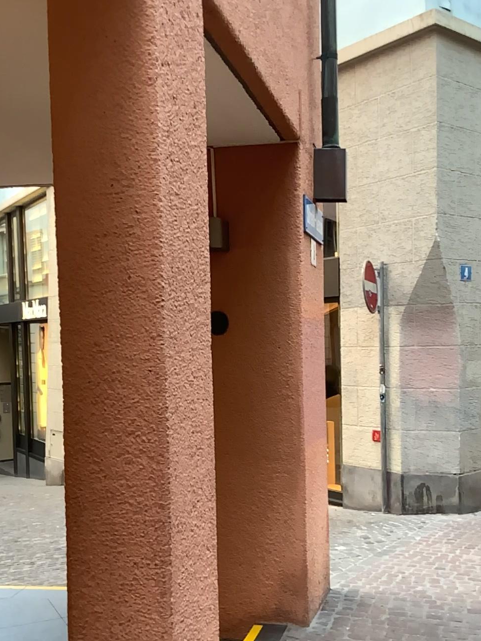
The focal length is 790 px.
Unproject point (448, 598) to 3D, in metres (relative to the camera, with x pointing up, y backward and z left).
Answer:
(-1.73, -4.81, -1.30)

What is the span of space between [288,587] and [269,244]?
195 cm

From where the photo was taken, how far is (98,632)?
2080mm

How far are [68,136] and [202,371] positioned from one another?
0.74 m

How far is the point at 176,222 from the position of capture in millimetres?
2256

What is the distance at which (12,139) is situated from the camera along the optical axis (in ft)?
14.4

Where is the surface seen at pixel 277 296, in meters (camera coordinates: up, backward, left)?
(0.13, -4.46, -0.21)

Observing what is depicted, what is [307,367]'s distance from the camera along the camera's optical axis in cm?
445

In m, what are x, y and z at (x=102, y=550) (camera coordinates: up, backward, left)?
(-0.61, -2.09, 0.37)

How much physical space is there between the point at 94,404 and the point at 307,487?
2.61 metres

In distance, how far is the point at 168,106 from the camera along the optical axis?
7.39ft

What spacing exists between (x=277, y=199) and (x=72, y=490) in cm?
265

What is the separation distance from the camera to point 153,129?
7.15 feet

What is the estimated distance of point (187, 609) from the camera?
2127 millimetres

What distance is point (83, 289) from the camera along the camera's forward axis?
6.90 ft

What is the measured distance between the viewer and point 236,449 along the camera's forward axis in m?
4.56
